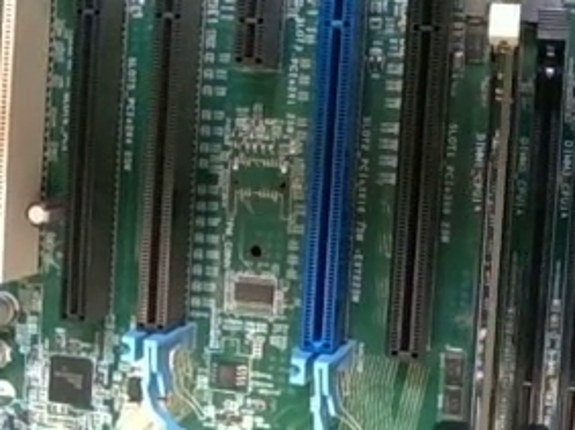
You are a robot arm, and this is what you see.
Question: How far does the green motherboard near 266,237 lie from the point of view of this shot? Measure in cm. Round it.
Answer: 20 centimeters.

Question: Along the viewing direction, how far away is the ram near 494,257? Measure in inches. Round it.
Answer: 7 inches.

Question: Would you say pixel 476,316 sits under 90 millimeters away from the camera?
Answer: No.

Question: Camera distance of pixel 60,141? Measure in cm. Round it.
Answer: 22 centimeters.

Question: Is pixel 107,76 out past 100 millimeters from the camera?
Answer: Yes.

